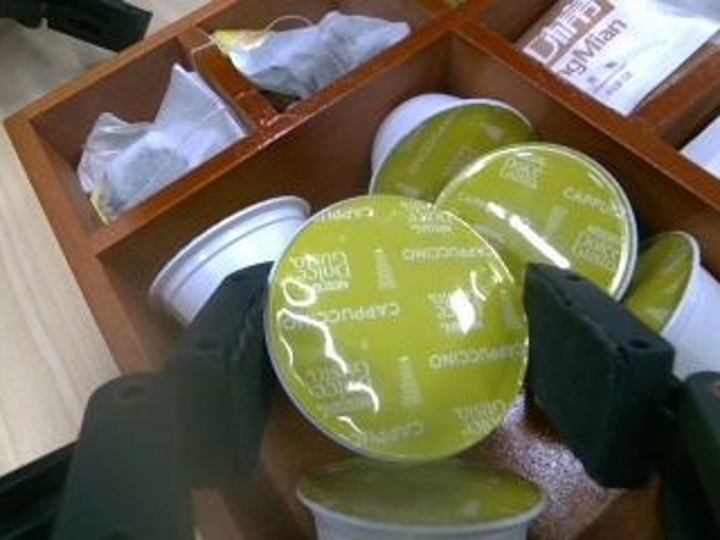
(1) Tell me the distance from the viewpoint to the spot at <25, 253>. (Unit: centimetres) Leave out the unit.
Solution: 19.3
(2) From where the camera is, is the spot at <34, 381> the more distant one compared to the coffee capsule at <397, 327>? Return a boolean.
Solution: True
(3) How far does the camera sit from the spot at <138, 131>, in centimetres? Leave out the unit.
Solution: 16.7
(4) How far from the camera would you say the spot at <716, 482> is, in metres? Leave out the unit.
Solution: 0.054
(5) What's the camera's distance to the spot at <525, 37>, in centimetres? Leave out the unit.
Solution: 16.3
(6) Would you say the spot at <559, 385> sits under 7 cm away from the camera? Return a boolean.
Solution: False
